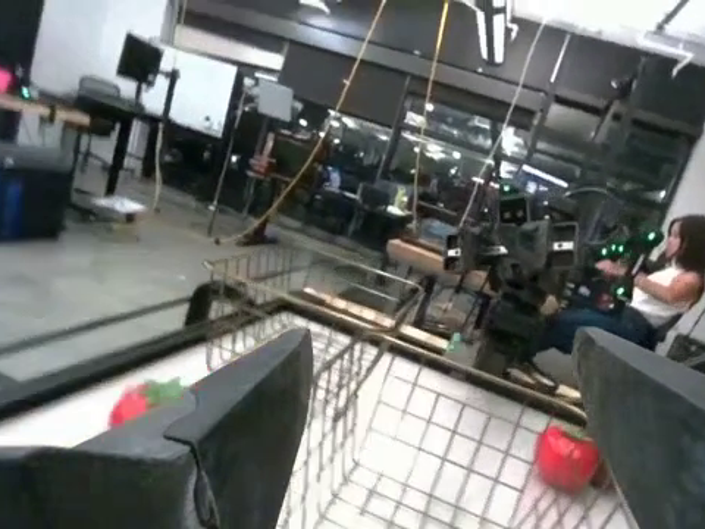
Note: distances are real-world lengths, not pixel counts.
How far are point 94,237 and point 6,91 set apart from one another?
3.346 ft

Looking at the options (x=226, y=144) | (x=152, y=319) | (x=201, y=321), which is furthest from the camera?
(x=226, y=144)

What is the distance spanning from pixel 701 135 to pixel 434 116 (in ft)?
7.502

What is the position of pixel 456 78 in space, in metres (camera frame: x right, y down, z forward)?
(0.973, -1.735, 4.374)

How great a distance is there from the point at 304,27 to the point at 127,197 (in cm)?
236.9

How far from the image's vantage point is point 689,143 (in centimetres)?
377.1

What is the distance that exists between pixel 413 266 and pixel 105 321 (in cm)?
153.7

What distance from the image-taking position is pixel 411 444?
51.4cm

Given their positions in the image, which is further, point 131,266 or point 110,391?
point 131,266

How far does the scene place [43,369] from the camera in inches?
75.17

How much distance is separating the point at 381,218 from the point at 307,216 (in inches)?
29.15

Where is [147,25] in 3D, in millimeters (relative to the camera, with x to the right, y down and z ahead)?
(-1889, -2219, 4618)

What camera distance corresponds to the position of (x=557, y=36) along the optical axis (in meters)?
4.090

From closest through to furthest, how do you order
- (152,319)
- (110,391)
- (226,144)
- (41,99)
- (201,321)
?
(110,391) → (201,321) → (152,319) → (41,99) → (226,144)

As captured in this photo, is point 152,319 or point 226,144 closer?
point 152,319

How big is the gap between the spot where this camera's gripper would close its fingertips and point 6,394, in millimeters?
421

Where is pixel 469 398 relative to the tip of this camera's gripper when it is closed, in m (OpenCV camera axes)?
(0.149, 0.174, 0.565)

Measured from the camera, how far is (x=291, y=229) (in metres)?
4.595

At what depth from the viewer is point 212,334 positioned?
63.2 cm

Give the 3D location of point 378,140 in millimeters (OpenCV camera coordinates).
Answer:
(255, -1182, 4544)

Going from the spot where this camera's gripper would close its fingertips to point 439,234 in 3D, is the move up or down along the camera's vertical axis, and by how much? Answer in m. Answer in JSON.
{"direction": "up", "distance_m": 0.187}

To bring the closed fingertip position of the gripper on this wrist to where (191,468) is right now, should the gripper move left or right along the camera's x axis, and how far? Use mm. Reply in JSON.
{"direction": "left", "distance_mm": 40}

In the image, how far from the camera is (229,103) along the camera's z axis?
4.803 m

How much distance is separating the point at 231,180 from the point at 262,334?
14.466ft

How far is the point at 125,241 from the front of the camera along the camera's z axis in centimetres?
373.6

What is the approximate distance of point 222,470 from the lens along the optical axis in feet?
0.219

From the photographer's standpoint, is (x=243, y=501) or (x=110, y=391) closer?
(x=243, y=501)
